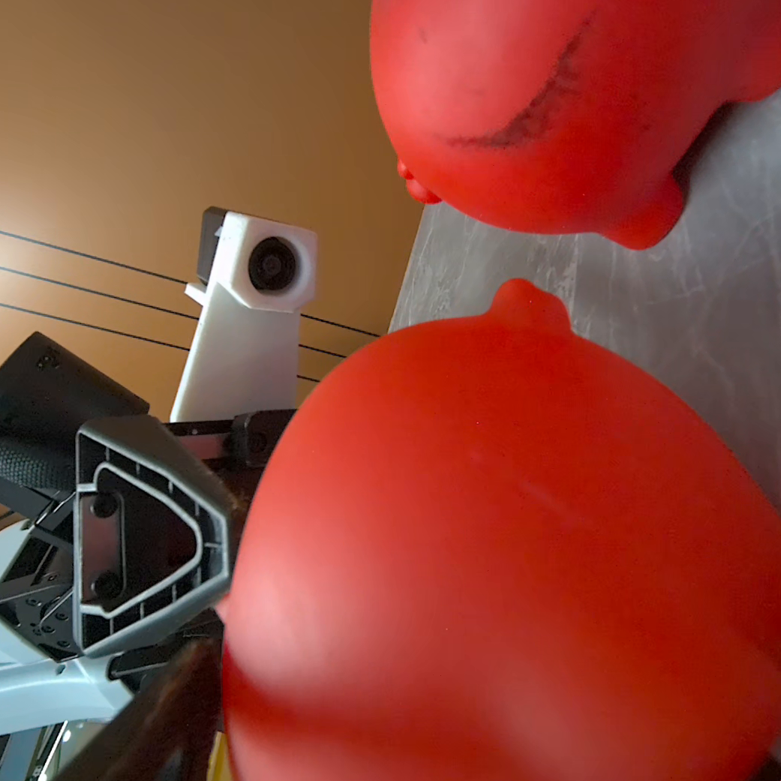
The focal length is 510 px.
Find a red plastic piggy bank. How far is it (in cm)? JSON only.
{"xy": [557, 57], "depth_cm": 11.2}
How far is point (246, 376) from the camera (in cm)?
21.9
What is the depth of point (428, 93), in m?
0.128
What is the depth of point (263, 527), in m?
0.083
